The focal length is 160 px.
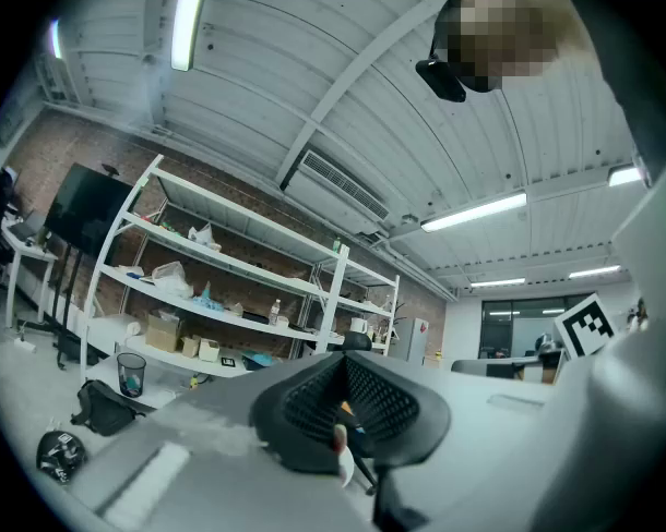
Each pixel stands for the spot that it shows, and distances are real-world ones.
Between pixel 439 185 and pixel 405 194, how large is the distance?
41.5cm

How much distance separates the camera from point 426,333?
241.7 centimetres

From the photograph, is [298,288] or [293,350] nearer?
[298,288]

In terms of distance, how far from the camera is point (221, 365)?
3.295 feet

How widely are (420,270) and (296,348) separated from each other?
8.163 feet

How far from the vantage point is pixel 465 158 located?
1153 millimetres

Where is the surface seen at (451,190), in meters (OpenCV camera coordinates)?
(1.344, -0.870, 1.532)

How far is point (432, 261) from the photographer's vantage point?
3095 mm

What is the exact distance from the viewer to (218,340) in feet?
4.704

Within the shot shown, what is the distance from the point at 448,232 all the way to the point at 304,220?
2168 millimetres

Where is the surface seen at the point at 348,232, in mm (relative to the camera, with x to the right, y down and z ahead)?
(235, -497, 2412)

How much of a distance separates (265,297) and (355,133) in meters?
1.946

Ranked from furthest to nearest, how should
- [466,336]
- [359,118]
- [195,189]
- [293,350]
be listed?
[466,336] → [293,350] → [359,118] → [195,189]

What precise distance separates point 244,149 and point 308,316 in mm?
2267

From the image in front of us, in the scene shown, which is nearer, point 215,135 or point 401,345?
point 215,135

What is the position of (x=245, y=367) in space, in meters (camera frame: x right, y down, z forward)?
(-0.717, 0.828, 1.122)

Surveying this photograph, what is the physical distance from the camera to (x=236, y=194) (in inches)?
68.32

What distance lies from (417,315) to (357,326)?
2.216 m

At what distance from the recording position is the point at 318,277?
2.069 metres

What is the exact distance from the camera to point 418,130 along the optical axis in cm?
109.9

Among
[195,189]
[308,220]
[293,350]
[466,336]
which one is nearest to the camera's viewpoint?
[195,189]

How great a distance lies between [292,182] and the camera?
5.681ft

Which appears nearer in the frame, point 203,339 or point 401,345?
point 203,339
